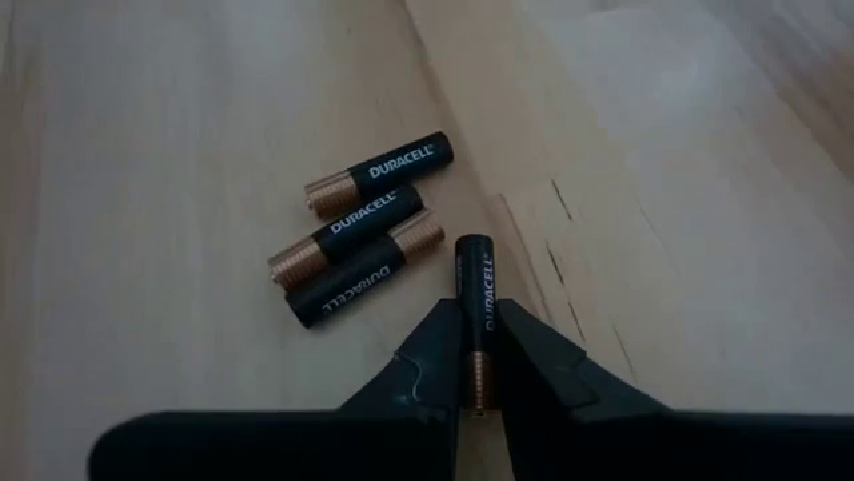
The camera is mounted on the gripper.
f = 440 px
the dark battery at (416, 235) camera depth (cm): 10.7
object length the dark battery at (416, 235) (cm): 4.0
